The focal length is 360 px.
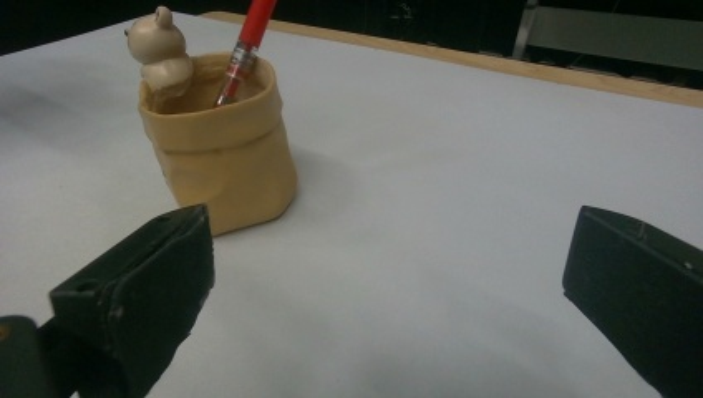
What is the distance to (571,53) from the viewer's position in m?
1.477

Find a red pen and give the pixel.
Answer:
[246,45]

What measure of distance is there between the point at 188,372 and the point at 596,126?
0.321m

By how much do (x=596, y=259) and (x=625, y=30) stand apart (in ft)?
5.610

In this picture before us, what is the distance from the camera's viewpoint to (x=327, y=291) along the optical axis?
0.575ft

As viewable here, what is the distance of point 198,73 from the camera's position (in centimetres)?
20.3

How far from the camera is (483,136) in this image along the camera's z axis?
276 mm

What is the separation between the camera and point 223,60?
0.676 ft

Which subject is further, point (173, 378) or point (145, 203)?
point (145, 203)

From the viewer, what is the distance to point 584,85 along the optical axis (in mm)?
385

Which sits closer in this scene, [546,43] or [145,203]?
[145,203]

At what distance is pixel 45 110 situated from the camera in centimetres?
32.9

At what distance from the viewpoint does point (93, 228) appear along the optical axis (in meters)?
0.212

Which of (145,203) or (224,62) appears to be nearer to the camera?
(224,62)

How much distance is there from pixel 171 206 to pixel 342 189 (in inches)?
4.22

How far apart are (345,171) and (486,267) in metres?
0.111

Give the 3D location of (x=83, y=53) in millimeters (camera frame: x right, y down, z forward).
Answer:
(-332, -180, 444)

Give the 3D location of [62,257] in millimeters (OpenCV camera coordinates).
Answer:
(-158, 32, 195)
